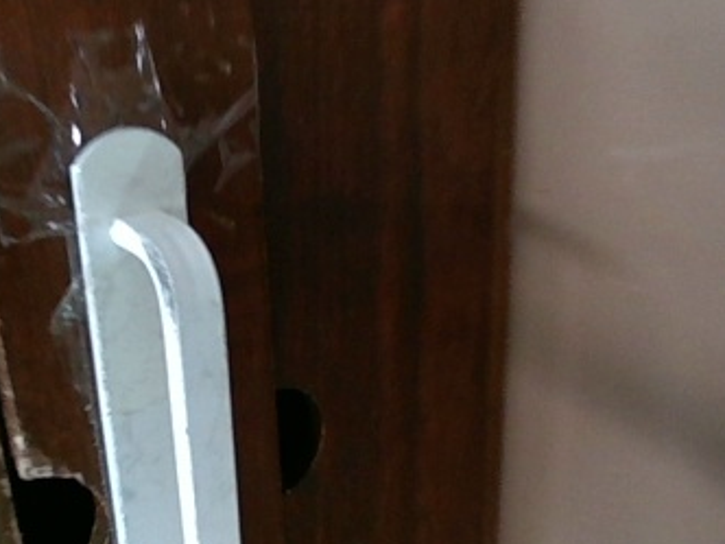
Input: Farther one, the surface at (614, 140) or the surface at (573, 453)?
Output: the surface at (573, 453)
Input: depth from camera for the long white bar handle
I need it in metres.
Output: about 0.243 metres
